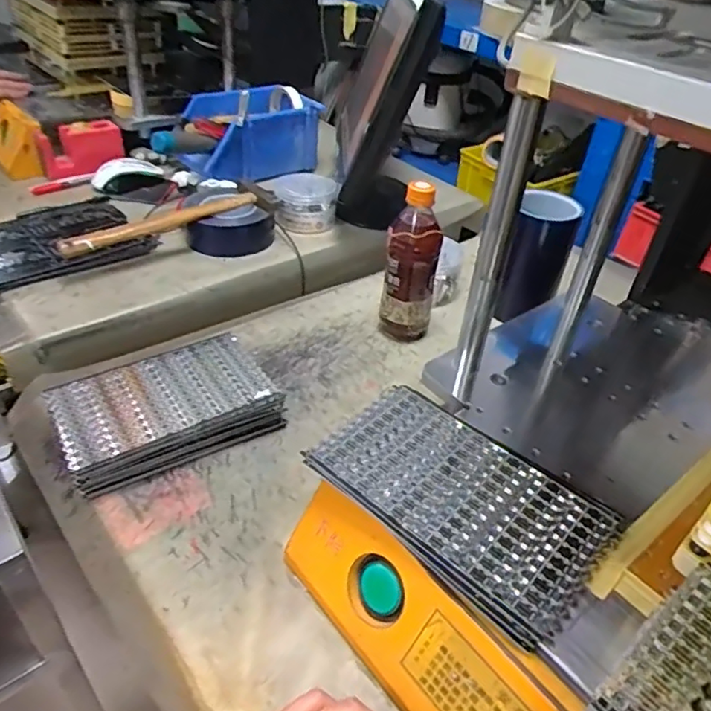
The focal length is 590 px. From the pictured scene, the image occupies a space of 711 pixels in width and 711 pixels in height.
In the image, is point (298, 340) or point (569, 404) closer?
point (298, 340)

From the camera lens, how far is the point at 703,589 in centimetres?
32.0

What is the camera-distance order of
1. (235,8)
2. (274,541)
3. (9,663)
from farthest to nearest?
1. (235,8)
2. (9,663)
3. (274,541)

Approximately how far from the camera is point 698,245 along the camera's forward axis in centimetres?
70.5

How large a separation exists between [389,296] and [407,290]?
0.085ft

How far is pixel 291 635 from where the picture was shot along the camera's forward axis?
43.8cm

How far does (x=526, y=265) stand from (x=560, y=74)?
0.48 meters

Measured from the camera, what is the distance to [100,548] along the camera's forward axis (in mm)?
494

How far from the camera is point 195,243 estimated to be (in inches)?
34.79

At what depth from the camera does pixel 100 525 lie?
19.80 inches

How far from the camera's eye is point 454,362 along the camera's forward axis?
57.1cm

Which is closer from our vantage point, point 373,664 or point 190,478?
point 373,664

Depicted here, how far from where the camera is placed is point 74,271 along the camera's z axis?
0.79 meters

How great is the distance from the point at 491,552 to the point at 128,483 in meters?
0.33

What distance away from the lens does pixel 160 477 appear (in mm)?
543

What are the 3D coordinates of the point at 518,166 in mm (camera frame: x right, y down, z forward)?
(122, -141, 438)

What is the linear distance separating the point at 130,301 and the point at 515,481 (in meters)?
0.55

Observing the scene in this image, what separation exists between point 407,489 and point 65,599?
3.750 ft

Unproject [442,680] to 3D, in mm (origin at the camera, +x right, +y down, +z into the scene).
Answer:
(56, 208, 376)

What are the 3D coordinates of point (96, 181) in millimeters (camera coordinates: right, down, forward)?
(-448, -301, 1016)

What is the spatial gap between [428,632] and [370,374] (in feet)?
1.12

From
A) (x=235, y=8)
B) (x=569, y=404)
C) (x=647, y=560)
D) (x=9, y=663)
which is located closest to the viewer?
(x=647, y=560)

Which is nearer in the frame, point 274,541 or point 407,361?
point 274,541
